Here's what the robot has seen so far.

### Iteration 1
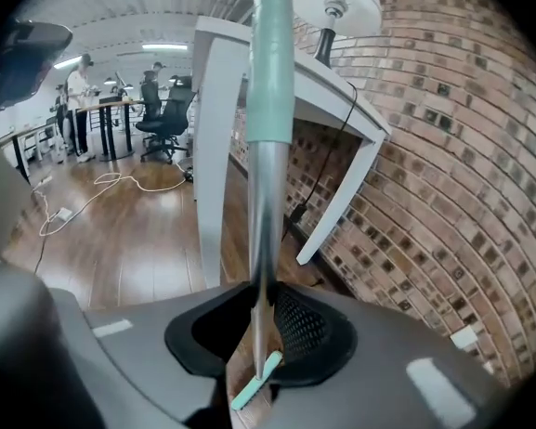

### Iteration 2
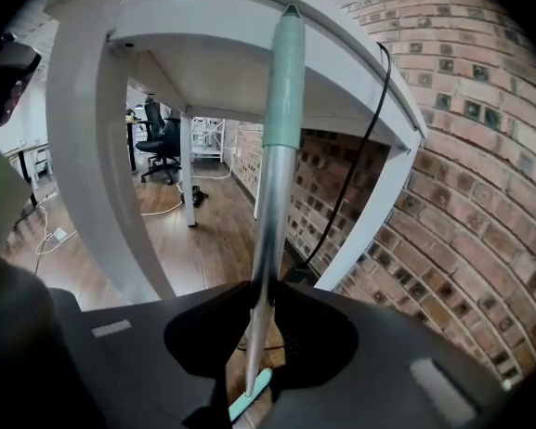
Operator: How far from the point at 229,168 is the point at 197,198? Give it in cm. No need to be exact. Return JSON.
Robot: {"result_cm": 109}
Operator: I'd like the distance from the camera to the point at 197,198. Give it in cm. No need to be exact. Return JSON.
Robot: {"result_cm": 112}
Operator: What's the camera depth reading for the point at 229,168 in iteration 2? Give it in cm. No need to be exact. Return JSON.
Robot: {"result_cm": 204}
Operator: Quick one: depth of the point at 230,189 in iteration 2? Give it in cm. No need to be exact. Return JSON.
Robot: {"result_cm": 153}
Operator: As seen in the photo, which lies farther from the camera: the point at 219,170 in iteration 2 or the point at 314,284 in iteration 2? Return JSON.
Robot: {"result": "point at 219,170 in iteration 2"}
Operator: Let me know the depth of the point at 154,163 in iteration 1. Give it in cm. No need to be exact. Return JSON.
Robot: {"result_cm": 132}
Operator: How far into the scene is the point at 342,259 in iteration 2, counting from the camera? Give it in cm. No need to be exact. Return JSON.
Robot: {"result_cm": 40}
